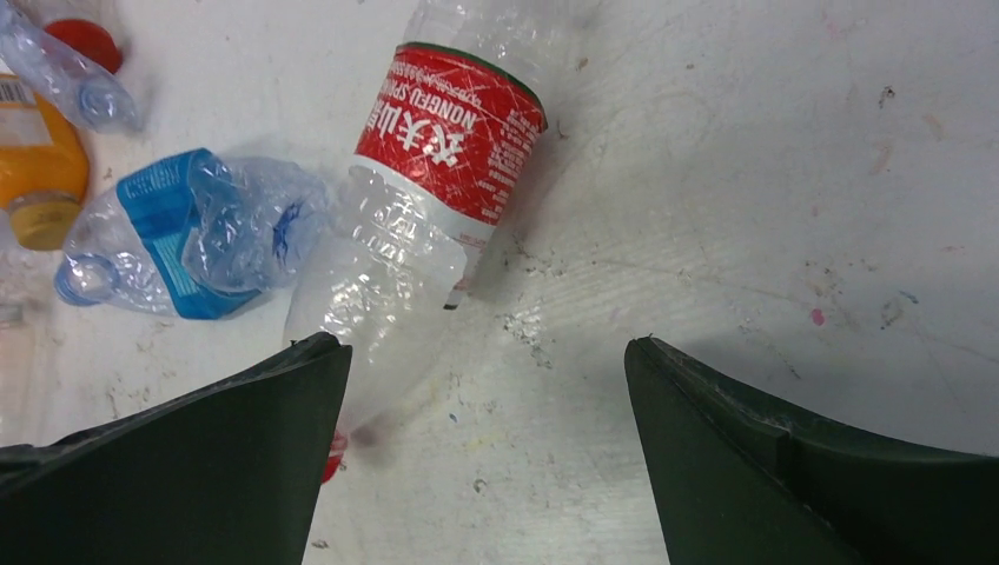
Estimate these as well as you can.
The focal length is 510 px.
Query: How wide should I open the fingers to get around the red label? Round it. Tell me briefly.
Result: Somewhere near 6 centimeters.
Query: Which is closer to where the photo was taken from, the orange bottle at pixel (42,155) or the red label? Answer in a sentence.
Result: The red label sits closer.
